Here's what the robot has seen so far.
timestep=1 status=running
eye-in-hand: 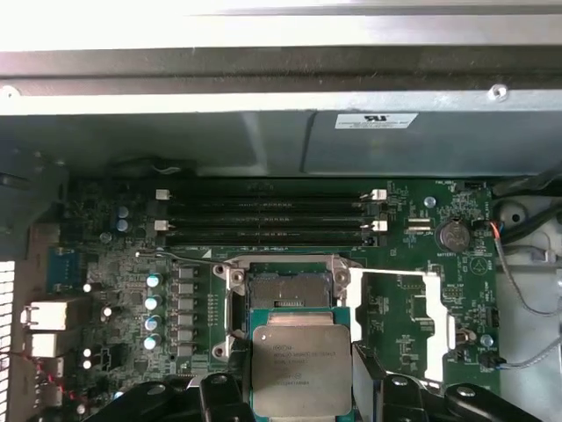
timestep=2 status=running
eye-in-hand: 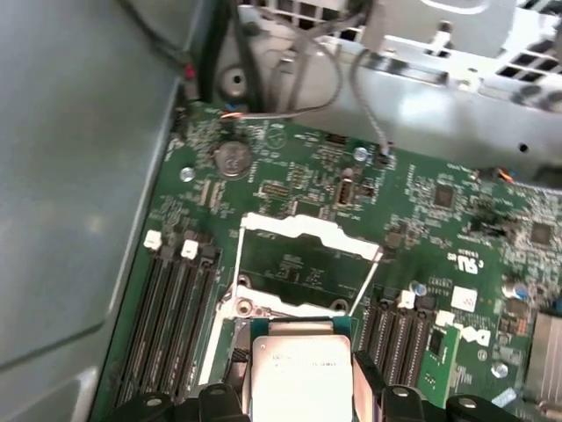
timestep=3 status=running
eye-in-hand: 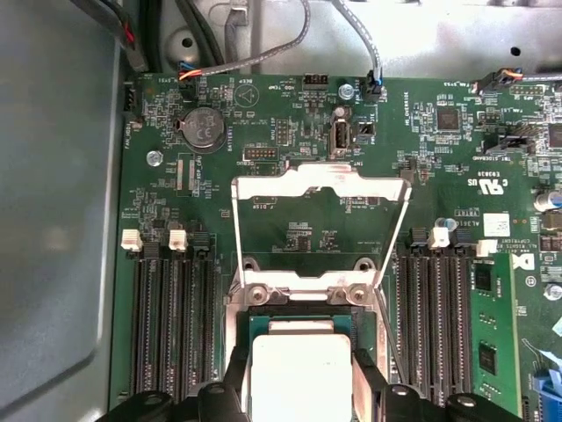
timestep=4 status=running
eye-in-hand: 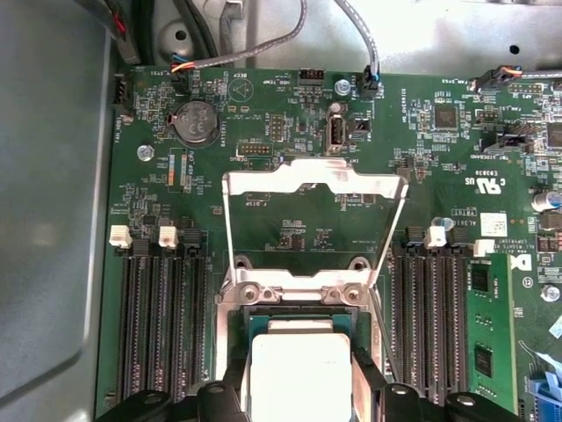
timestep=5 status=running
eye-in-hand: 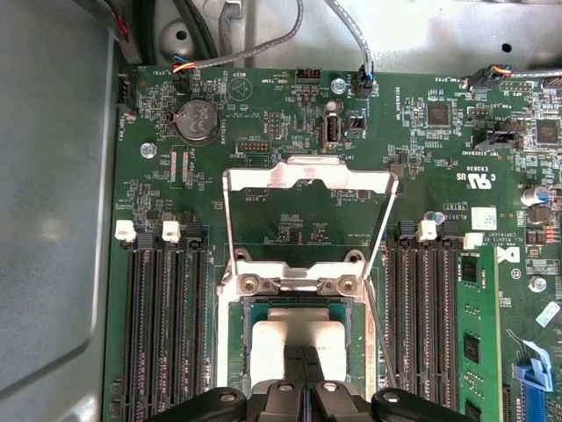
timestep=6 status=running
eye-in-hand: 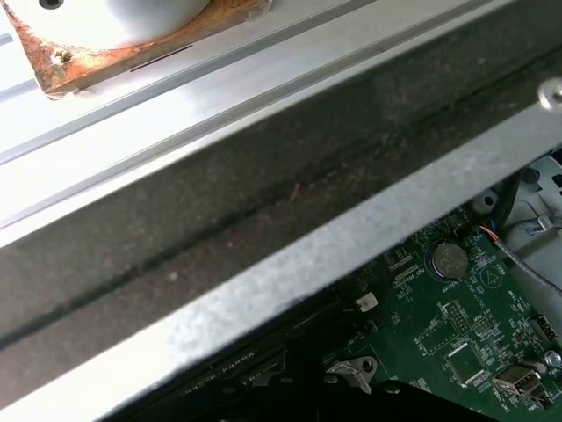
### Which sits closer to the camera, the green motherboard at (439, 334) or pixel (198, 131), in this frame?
the green motherboard at (439, 334)

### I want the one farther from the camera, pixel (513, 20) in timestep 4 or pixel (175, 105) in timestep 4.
pixel (513, 20) in timestep 4

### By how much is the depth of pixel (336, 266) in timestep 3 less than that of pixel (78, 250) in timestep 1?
0.08m

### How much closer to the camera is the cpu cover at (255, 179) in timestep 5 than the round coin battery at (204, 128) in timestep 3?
0.05m

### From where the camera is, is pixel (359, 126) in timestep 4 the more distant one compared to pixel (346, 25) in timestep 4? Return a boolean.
false

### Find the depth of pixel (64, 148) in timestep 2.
0.12m

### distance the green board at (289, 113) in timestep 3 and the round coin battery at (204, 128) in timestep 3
0.04m

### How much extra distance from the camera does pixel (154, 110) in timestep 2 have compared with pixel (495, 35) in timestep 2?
0.06m

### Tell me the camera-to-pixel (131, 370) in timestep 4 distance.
0.15m

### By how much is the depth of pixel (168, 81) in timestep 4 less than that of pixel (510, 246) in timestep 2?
0.03m

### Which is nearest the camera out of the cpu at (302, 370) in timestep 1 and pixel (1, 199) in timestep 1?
the cpu at (302, 370) in timestep 1

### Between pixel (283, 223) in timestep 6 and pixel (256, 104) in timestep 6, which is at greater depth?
pixel (256, 104) in timestep 6

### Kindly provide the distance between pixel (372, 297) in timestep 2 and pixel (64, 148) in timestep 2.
0.16m

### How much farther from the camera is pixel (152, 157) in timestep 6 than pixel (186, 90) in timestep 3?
0.05m

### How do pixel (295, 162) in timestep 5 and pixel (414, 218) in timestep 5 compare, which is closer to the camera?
pixel (295, 162) in timestep 5

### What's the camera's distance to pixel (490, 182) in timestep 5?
0.18m

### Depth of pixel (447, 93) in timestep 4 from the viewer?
0.17m

